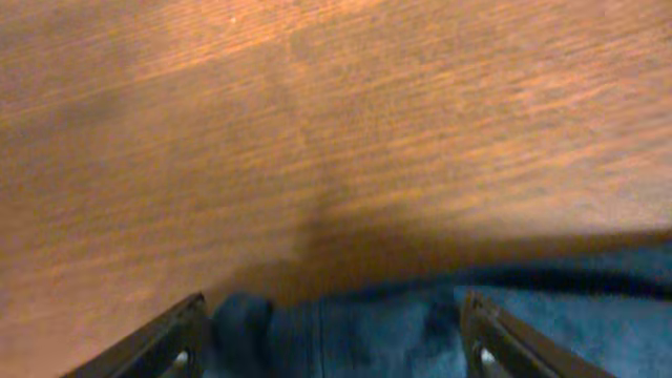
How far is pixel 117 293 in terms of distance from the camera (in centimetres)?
16.2

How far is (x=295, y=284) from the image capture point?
0.491ft

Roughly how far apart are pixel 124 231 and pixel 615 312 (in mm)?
210

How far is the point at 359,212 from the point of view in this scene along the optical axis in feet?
0.484

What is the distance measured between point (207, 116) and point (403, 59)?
9.5 centimetres

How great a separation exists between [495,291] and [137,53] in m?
0.200

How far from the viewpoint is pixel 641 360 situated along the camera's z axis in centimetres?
12.0

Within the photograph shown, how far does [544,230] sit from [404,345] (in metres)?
0.072

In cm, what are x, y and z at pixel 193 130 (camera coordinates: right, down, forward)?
(-6.9, -2.8, 16.3)

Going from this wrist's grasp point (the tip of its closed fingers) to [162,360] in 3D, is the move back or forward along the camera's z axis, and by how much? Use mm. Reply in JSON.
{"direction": "back", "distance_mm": 24}

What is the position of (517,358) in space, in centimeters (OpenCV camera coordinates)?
(3.6, 3.4, 6.7)

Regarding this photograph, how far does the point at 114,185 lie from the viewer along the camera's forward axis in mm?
167

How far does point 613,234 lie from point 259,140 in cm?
15.1

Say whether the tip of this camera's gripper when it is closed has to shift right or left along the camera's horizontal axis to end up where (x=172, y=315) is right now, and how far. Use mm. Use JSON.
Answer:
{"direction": "left", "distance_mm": 37}

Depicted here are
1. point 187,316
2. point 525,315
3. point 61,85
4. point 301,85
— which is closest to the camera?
point 187,316

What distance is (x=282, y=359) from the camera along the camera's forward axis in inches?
5.43

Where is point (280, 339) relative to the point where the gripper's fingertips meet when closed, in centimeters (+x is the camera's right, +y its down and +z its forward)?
(-2.2, 2.8, 4.4)

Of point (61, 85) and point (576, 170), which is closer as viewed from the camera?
point (576, 170)

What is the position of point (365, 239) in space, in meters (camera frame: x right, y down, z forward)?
(0.012, 0.021, 0.146)

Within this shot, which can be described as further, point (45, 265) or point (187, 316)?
point (45, 265)

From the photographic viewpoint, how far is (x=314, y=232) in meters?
0.150

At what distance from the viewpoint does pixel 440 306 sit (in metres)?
0.130

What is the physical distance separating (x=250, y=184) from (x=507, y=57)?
0.408 ft

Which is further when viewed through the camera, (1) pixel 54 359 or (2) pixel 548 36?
(1) pixel 54 359

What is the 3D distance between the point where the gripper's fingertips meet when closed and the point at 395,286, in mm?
52

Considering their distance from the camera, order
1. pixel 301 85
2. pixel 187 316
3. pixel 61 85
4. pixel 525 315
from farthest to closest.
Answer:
pixel 61 85
pixel 301 85
pixel 525 315
pixel 187 316

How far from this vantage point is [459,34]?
14.7 cm
